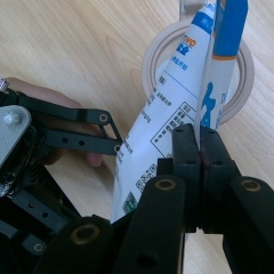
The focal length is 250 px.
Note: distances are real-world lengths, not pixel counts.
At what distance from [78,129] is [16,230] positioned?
71 mm

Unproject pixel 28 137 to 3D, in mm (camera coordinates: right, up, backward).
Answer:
(-62, 0, -156)

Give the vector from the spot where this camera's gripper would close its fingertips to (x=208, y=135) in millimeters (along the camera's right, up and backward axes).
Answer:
(4, 7, 13)

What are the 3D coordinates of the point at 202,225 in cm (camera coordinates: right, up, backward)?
(2.2, -3.0, -8.2)

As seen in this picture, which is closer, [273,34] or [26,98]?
[26,98]

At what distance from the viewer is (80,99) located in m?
0.281

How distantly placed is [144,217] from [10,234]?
0.136 m

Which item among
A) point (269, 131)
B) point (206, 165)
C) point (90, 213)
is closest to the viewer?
point (206, 165)

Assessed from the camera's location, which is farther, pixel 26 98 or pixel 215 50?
pixel 26 98

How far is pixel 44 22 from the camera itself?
0.292 m

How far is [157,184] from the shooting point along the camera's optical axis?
73 millimetres

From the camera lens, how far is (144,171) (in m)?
0.133

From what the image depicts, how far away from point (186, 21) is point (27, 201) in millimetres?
158

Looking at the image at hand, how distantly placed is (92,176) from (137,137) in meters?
0.148

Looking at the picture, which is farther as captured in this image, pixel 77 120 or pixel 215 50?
pixel 77 120

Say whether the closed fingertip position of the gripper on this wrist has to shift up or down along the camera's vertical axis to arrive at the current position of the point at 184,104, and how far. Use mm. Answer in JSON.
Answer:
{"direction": "up", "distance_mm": 23}

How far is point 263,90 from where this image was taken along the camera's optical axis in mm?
246

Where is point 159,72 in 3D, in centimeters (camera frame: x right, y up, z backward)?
(1.6, 4.6, -17.7)

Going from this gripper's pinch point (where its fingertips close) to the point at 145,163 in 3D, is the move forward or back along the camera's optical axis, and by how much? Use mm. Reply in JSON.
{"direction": "forward", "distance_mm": 24}

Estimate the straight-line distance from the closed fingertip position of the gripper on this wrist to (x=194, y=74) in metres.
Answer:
0.038

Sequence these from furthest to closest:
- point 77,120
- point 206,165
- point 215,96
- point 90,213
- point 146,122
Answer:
point 90,213, point 77,120, point 146,122, point 215,96, point 206,165

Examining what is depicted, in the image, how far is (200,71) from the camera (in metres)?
0.117

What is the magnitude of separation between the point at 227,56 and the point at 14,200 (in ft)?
0.486

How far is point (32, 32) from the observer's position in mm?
294

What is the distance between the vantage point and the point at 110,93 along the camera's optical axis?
0.903ft

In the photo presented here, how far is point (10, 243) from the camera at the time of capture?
30.6 cm

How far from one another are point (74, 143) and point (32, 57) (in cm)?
17.7
